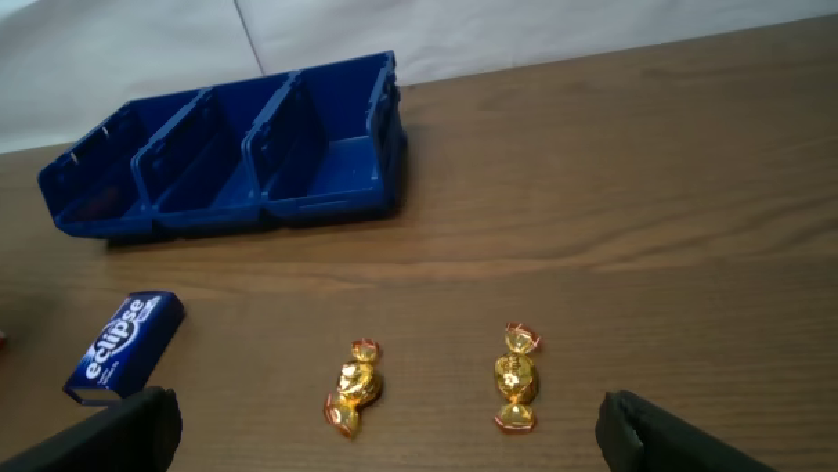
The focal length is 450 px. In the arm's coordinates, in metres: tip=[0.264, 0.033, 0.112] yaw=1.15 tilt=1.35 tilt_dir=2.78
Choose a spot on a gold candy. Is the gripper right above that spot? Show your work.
Gold candy: pixel (360, 381)
Going straight down, the gripper lands: below the image
Error right in the image ≈ -0.046 m
Error up in the image ≈ 0.081 m
Image right, in the arm's axes = (cos(yaw), sin(yaw)) = (cos(1.15), sin(1.15)) = (0.408, 0.913)
Image up, in the arm's axes = (-sin(yaw), cos(yaw)) = (-0.913, 0.408)
Move = error right × image right + error up × image up = -0.046 × (0.408, 0.913) + 0.081 × (-0.913, 0.408) = (-0.093, -0.009) m
Target = tip + move = (0.264, 0.033) + (-0.093, -0.009) = (0.171, 0.024) m
Distance to move = √((-0.093)² + (-0.009)²) = 0.093 m
Lined up (within 0.02 m)? 0.093 ≥ 0.02, so no
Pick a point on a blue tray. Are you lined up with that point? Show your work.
Blue tray: pixel (274, 147)
Going straight down, the gripper lands: below the image
Error right in the image ≈ -0.122 m
Error up in the image ≈ 0.277 m
Image right, in the arm's axes = (cos(yaw), sin(yaw)) = (cos(1.15), sin(1.15)) = (0.408, 0.913)
Image up, in the arm's axes = (-sin(yaw), cos(yaw)) = (-0.913, 0.408)
Move = error right × image right + error up × image up = -0.122 × (0.408, 0.913) + 0.277 × (-0.913, 0.408) = (-0.303, 0.002) m
Target = tip + move = (0.264, 0.033) + (-0.303, 0.002) = (-0.039, 0.035) m
Distance to move = √((-0.303)² + 0.002²) = 0.303 m
Lined up (within 0.02 m)? 0.303 ≥ 0.02, so no
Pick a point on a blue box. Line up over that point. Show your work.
Blue box: pixel (123, 353)
Going straight down, the gripper lands: below the image
Error right in the image ≈ -0.198 m
Error up in the image ≈ 0.110 m
Image right, in the arm's axes = (cos(yaw), sin(yaw)) = (cos(1.15), sin(1.15)) = (0.408, 0.913)
Image up, in the arm's axes = (-sin(yaw), cos(yaw)) = (-0.913, 0.408)
Move = error right × image right + error up × image up = -0.198 × (0.408, 0.913) + 0.110 × (-0.913, 0.408) = (-0.181, -0.136) m
Target = tip + move = (0.264, 0.033) + (-0.181, -0.136) = (0.083, -0.103) m
Distance to move = √((-0.181)² + (-0.136)²) = 0.226 m
Already lined up (within 0.02 m)? 0.226 ≥ 0.02, so no
